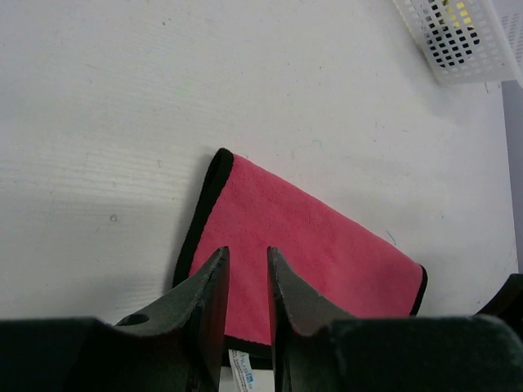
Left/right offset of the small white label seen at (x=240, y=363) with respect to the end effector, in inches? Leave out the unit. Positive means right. -0.5
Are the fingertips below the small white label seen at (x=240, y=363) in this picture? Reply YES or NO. NO
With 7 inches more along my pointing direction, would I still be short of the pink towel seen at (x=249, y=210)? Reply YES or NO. NO
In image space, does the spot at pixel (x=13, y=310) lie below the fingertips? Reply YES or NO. YES
